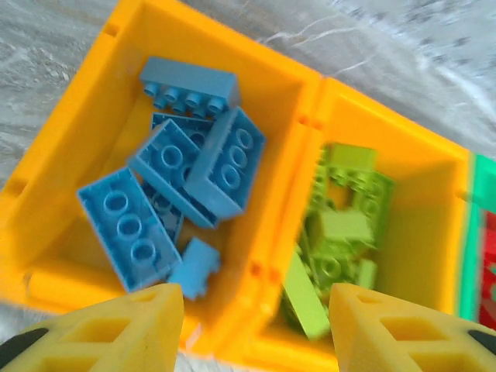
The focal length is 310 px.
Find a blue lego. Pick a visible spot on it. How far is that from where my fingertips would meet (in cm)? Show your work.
Where the fingertips would meet: at (256, 300), depth ~ 9.3 cm
Blue lego: at (184, 87), depth ~ 19.2 cm
Ahead = object depth - fingertip depth = 19.2 - 9.3 = 9.9 cm
Right of the fingertips ~ -4.4 cm
Down from the fingertips ~ -9.8 cm
Total distance = sqrt(ahead**2 + right**2 + down**2) = sqrt(9.9**2 + (-4.4)**2 + (-9.8)**2) = 14.6 cm
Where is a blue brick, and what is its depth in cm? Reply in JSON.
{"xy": [140, 249], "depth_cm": 16.5}
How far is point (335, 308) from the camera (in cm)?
8.7
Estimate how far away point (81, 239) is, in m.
0.195
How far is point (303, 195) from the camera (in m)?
0.164
